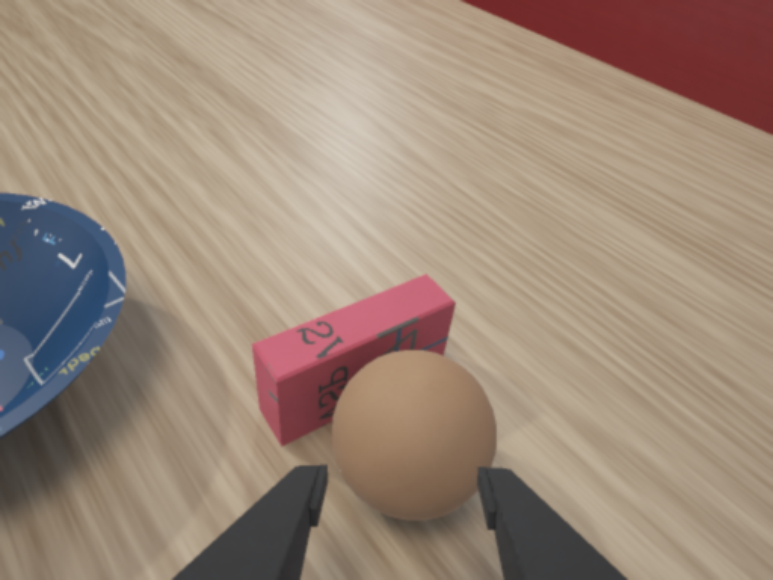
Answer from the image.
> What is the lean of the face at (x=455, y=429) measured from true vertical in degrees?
54
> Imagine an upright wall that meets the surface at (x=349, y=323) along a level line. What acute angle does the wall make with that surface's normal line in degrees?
0
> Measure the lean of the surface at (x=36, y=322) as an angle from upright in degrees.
50
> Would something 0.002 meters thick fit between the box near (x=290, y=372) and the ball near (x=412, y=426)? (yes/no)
yes
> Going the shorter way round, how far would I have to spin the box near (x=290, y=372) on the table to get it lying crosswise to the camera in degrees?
34
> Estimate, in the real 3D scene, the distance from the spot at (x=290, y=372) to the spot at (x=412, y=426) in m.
0.037
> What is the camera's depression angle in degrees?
43
